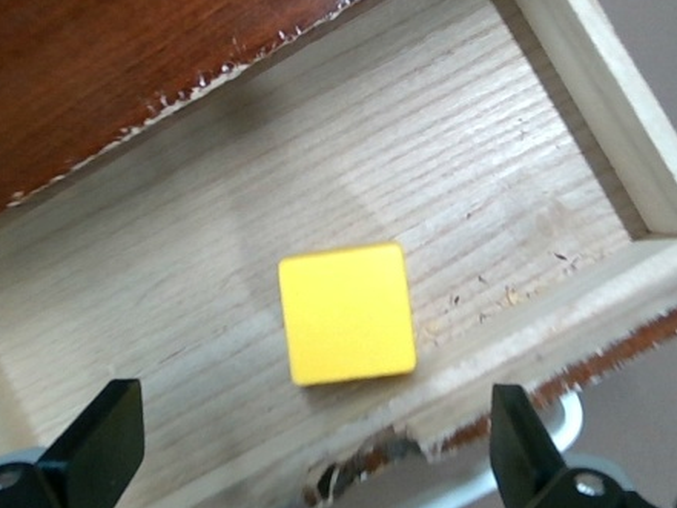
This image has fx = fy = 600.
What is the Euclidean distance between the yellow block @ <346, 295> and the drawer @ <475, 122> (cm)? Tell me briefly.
Roughly 10.5 cm in a straight line.

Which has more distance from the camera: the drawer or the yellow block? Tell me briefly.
Farther: the drawer

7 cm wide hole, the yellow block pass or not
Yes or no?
yes

